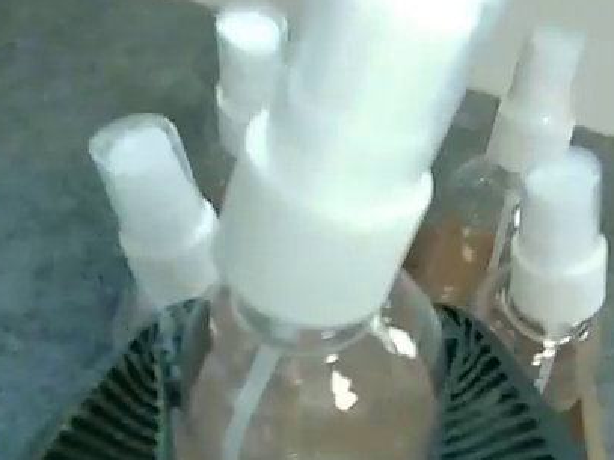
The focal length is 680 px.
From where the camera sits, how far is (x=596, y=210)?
14.7 centimetres

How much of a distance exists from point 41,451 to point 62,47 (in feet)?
1.133

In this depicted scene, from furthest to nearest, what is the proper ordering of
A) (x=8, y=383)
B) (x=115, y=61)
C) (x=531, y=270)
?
(x=115, y=61)
(x=8, y=383)
(x=531, y=270)

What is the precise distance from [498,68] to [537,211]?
0.240 meters

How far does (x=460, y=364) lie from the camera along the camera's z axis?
4.19 inches

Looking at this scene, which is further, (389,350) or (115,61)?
(115,61)

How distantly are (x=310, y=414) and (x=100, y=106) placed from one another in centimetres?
29.2

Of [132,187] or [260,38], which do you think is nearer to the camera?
[132,187]

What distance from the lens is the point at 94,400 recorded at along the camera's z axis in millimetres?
91

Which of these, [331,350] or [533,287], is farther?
[533,287]

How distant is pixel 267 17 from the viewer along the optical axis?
0.548 feet

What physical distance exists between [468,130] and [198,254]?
24.5 cm

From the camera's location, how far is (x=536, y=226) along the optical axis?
0.501ft

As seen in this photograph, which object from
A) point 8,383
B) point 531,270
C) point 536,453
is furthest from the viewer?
point 8,383

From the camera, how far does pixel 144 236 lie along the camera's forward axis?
0.147 m

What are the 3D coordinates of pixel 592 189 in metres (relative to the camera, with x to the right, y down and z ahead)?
(0.062, -0.009, 0.146)

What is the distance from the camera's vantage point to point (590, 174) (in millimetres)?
148

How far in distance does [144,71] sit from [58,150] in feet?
0.230

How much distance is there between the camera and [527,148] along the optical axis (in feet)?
0.612

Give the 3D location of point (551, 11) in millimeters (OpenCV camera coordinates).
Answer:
(123, -110, 333)

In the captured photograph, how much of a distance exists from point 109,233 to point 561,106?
8.06 inches

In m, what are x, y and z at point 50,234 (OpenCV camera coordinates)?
(-0.112, 0.002, 0.305)

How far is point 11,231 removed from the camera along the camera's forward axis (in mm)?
305
